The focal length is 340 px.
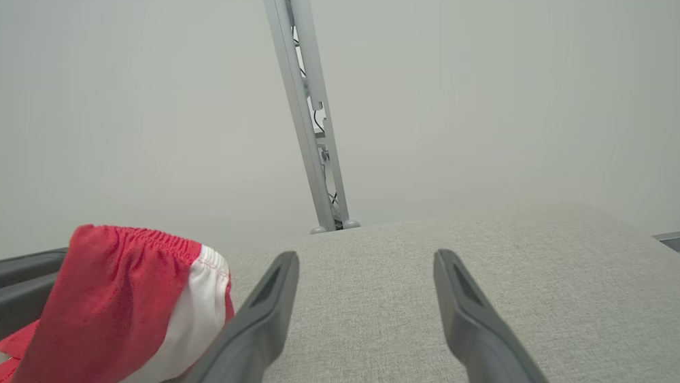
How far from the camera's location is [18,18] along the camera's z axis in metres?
0.600

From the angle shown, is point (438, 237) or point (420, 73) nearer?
point (438, 237)

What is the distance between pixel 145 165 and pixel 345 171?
1.304 ft

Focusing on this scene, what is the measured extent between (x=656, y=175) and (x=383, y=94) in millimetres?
631

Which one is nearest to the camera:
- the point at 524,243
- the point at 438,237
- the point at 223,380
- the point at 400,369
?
the point at 223,380

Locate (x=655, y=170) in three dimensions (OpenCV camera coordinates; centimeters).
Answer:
(68.9, -5.0, 67.8)

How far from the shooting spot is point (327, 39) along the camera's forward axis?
2.078 ft

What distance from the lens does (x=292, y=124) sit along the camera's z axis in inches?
26.55

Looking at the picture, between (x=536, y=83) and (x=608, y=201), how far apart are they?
33.0 cm

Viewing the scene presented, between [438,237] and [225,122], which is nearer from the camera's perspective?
[438,237]

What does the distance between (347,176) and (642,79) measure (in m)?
0.610

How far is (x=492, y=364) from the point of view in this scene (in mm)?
61

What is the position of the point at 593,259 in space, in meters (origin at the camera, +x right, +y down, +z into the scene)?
(0.237, 0.063, 0.289)

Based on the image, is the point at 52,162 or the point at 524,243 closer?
the point at 524,243

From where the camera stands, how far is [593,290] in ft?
0.822

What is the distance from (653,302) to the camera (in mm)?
227

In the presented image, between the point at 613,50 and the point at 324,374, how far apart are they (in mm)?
763

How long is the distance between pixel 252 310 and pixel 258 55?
634 millimetres

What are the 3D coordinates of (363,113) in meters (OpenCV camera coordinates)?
(0.046, -0.151, 0.670)

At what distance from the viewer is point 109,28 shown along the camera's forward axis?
0.617 metres

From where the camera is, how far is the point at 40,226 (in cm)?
71.6

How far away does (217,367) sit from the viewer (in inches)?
2.46

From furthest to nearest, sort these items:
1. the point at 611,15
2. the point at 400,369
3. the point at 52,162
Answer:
the point at 52,162
the point at 611,15
the point at 400,369
